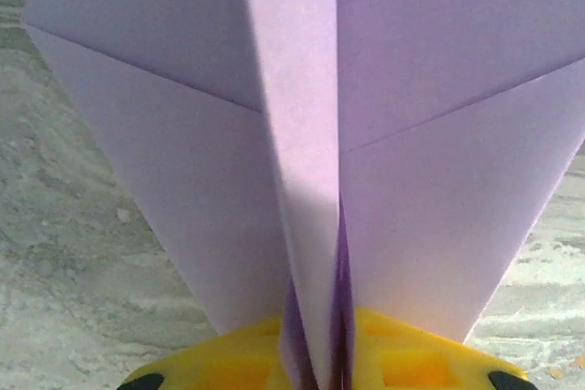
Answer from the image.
To point right at the slim pale lilac paper plane at (459, 98), I need to shift 2 centimeters right and 5 centimeters up.
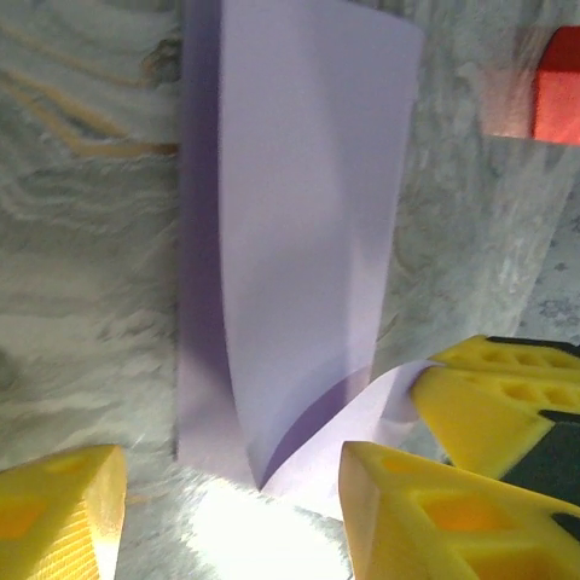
To point right at the lilac paper sheet at (315, 79), I need to shift 2 centimeters right and 7 centimeters up.
